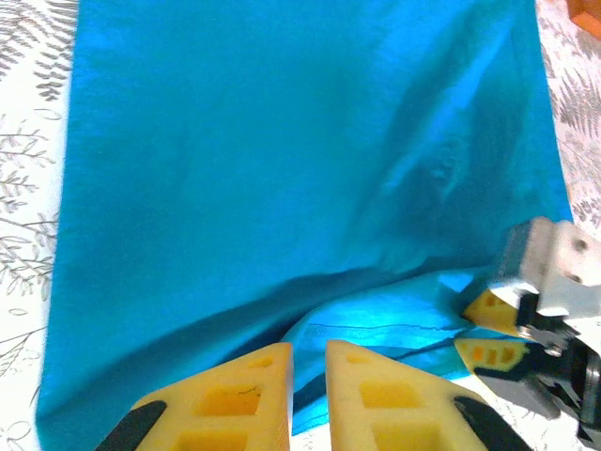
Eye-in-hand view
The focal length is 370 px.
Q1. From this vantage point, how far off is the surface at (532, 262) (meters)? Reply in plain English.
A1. The surface at (532, 262) is at a depth of 0.167m.

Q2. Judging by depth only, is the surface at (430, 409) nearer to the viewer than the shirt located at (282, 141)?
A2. yes

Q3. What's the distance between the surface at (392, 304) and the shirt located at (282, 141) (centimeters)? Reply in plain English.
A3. A string stretched from the surface at (392, 304) to the shirt located at (282, 141) would measure 12.1cm.

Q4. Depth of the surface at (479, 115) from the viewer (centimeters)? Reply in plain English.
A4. Seen from the camera, the surface at (479, 115) lies at a depth of 33.3cm.

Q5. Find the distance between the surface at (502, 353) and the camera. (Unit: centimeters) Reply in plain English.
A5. The range from the camera to the surface at (502, 353) is 22.6cm.

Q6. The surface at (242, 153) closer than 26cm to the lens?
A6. yes

